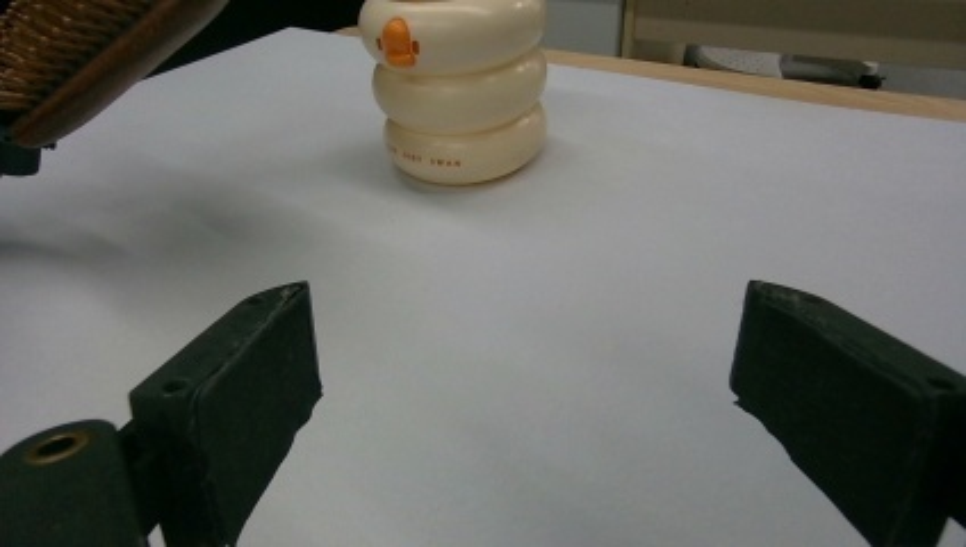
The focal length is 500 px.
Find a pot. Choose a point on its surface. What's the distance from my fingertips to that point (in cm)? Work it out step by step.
Where the fingertips would meet: at (521, 302), depth ≈ 11.2 cm
Pot: at (459, 92), depth ≈ 25.4 cm
Ahead = object depth - fingertip depth = 25.4 - 11.2 = 14.2 cm
Right of the fingertips ≈ -2.1 cm
Down from the fingertips ≈ -9.9 cm
Distance = √(ahead² + right² + down²) = √(14.2² + (-2.1)² + (-9.9)²) = 17.4 cm
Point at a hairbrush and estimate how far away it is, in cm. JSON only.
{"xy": [80, 53], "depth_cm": 19.5}
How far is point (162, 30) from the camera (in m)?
0.191
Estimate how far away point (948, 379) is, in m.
0.064
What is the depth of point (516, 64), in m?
0.261
